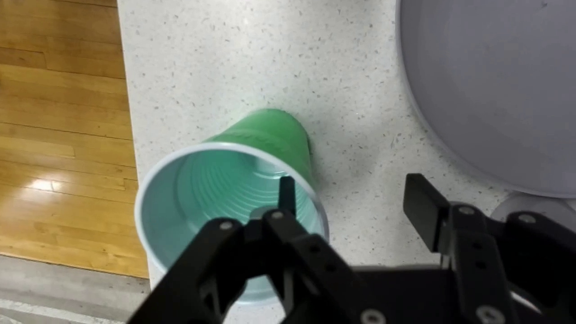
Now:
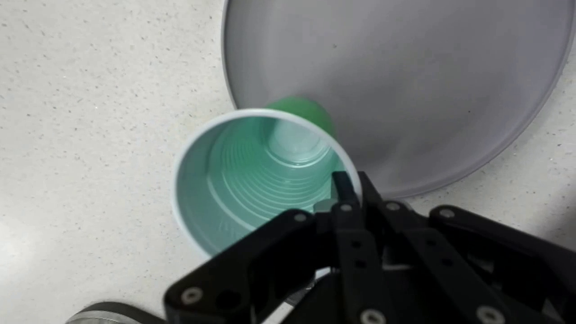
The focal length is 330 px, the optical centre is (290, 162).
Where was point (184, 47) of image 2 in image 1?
[349, 86]
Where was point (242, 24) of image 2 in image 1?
[418, 36]
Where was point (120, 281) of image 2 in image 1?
out of view
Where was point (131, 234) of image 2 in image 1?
hidden
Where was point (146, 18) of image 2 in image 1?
[302, 68]
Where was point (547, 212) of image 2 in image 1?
out of view
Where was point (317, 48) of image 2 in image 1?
[521, 34]
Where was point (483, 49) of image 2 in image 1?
out of view
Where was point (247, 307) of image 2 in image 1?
on the gripper
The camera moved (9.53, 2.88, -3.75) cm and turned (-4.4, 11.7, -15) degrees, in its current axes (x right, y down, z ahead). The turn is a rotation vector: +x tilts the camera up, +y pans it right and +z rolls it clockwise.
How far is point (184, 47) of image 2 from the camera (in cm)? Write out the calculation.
In image 1: (349, 86)
Lens distortion: small
Corrected for the turn = (349, 86) rotated by (4.4, -11.7, 15) degrees = (303, 70)
Shift in x = 303 - 184 = 119 px
Pixels from centre = 303 - 290 = 13 px
Depth = (focal length × move right - pixels from centre × move ahead) / shift = (330 × 9.53 - 13 × (-3.75)) / 119 = (3144.9 - (-48.75)) / 119 = 3193.65 / 119 = 26.8 cm
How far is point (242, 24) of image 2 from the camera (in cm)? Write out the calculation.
In image 1: (418, 36)
Lens distortion: small
Corrected for the turn = (418, 36) rotated by (4.4, -11.7, 15) degrees = (378, 44)
Shift in x = 378 - 242 = 136 px
Pixels from centre = 378 - 290 = 88 px
Depth = (focal length × move right - pixels from centre × move ahead) / shift = (330 × 9.53 - 88 × (-3.75)) / 136 = (3144.9 - (-330)) / 136 = 3474.9 / 136 = 25.6 cm
